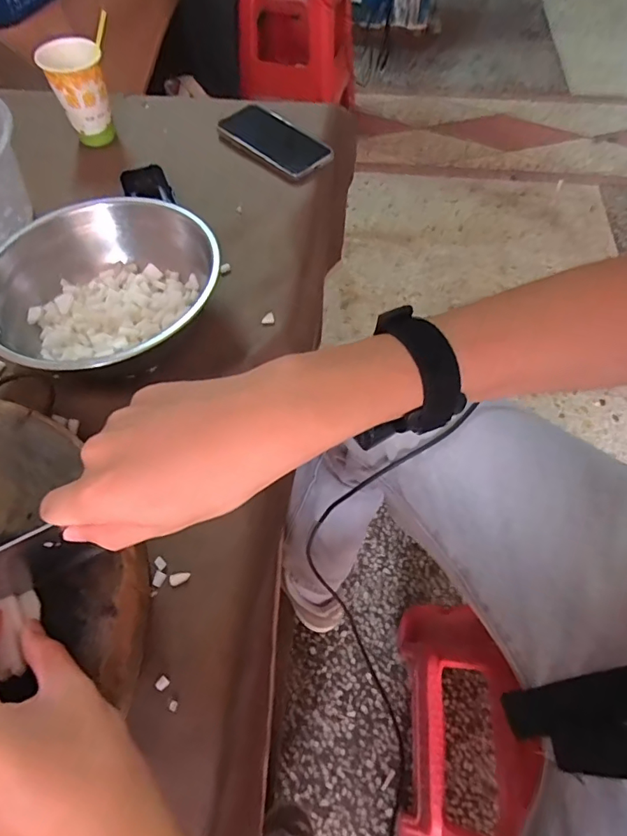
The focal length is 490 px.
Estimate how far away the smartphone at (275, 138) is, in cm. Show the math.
Edges: (230, 115), (318, 169)
Real size across the view ≈ 13.0 cm
Size in pixels = sqrt((318 - 230)^2 + (169 - 115)^2) = 103 px
Distance from the camera = focal length * real size / size in pixels = 490 * 13.0 / 103 = 61.8 cm
